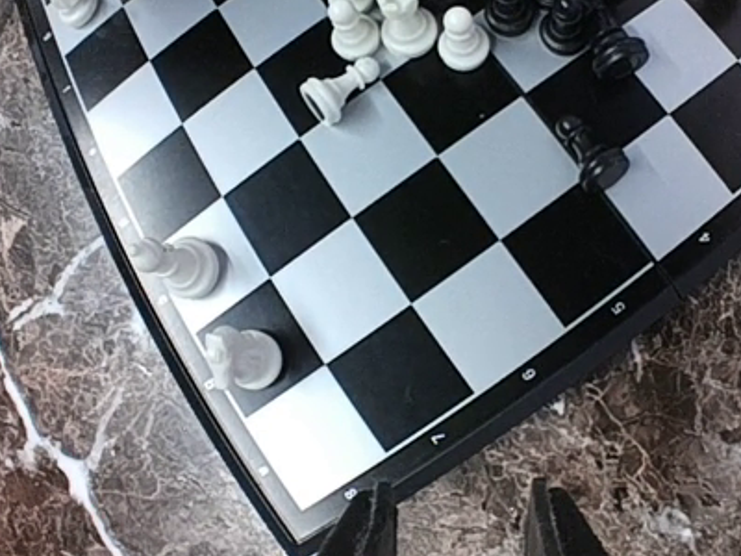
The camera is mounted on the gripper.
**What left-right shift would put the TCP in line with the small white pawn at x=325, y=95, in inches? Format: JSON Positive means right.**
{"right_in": -1.6}

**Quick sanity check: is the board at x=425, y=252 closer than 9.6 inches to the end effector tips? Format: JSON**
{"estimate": true}

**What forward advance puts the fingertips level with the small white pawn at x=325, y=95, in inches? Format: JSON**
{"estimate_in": 4.5}

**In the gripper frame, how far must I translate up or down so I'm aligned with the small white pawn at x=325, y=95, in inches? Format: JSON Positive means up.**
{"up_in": 1.4}

